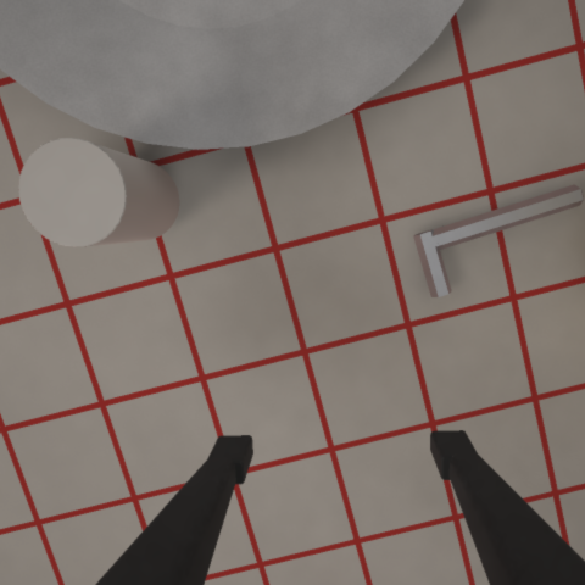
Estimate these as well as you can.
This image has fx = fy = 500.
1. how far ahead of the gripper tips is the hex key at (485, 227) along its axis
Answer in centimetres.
About 7.7 cm
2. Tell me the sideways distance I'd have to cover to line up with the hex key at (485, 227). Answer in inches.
Right 2.6 in
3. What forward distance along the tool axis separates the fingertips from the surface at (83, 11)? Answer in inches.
About 3.1 in
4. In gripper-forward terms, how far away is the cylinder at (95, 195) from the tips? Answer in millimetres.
About 22 mm
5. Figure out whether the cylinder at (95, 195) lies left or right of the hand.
Left
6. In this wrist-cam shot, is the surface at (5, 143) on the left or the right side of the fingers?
Left
